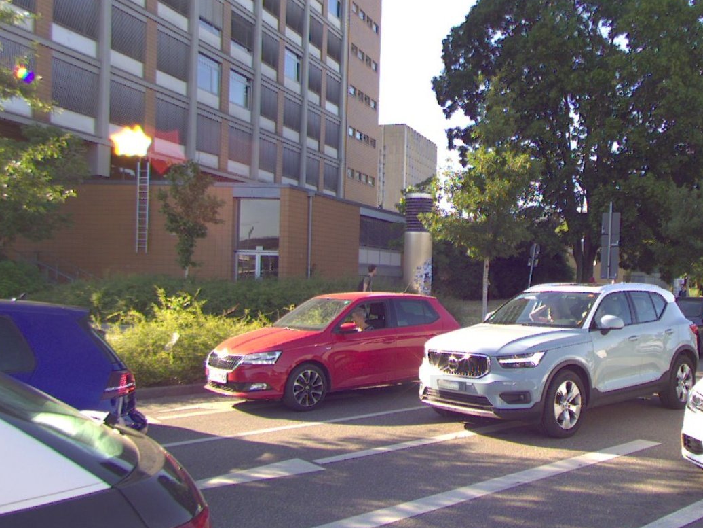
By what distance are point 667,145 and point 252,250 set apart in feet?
66.0

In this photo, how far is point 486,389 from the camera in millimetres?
6765

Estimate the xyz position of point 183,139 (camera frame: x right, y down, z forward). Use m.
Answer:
(-9.66, -6.95, 40.78)

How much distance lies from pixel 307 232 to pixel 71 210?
8998mm

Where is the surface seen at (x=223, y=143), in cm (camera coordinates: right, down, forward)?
(-799, -736, 4412)

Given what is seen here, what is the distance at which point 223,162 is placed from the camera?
44183mm

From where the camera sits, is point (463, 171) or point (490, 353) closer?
point (490, 353)

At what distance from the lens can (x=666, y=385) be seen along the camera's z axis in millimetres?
8179

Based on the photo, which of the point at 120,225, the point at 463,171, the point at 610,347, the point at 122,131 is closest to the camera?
the point at 610,347

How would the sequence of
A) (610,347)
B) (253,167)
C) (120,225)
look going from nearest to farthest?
(610,347) < (120,225) < (253,167)

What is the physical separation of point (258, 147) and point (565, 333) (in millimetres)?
42120

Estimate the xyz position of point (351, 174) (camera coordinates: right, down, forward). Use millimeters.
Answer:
(201, -7815, 62153)

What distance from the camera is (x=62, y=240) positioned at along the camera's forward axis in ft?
102

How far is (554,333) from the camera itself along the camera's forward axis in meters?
7.02

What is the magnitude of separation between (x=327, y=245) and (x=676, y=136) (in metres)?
17.3

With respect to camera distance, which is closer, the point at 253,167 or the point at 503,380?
the point at 503,380

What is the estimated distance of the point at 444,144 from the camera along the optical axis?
49.3ft

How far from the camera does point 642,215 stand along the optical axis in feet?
117

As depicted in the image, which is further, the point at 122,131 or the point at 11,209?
the point at 122,131

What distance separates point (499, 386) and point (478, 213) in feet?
30.0

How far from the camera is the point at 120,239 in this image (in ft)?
98.9

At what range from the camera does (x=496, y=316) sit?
837 centimetres

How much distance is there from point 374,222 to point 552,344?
2858 cm
